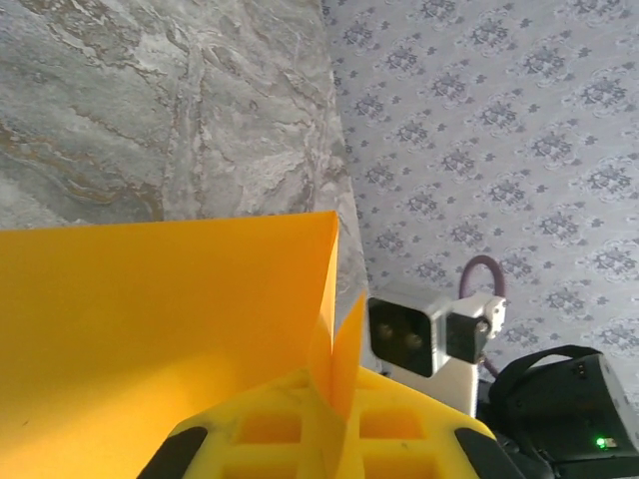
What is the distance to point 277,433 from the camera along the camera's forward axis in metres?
0.070

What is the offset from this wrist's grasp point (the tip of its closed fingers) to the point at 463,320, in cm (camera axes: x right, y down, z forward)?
(6.7, 0.5, 10.0)

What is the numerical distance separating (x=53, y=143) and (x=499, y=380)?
317 mm

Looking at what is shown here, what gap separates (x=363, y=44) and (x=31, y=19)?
0.513 metres

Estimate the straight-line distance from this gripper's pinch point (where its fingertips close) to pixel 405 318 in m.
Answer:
0.115

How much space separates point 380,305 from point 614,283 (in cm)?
49.2

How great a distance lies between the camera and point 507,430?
241 millimetres

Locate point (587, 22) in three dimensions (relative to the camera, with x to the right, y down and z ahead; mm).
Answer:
(344, -285, 507)

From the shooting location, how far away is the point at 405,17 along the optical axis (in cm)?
60.4

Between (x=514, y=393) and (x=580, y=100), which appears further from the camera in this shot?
(x=580, y=100)

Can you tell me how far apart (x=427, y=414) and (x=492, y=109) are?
60.4cm

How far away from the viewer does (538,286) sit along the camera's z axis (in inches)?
23.44

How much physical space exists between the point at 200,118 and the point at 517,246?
49.3 centimetres

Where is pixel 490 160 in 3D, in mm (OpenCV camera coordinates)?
(252, -121, 591)

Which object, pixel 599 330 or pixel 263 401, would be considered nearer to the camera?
pixel 263 401

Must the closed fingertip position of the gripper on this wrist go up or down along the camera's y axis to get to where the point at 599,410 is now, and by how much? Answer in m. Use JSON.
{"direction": "down", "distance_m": 0.057}

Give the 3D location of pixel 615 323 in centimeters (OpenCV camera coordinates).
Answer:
(40.7, 11.7, 54.1)

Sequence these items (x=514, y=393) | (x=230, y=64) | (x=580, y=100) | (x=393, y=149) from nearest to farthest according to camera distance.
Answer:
(x=514, y=393) < (x=230, y=64) < (x=580, y=100) < (x=393, y=149)

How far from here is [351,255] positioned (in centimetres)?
61.6

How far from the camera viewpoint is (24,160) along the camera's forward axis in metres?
0.219

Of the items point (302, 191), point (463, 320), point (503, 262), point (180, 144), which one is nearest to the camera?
point (463, 320)

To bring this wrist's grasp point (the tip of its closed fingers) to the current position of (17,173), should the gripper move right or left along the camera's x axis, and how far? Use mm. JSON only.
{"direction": "left", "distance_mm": 172}

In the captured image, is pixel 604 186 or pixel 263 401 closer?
pixel 263 401

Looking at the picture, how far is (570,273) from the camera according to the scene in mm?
554

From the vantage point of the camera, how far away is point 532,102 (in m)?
0.552

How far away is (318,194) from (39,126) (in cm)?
34.3

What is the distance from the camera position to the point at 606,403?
207mm
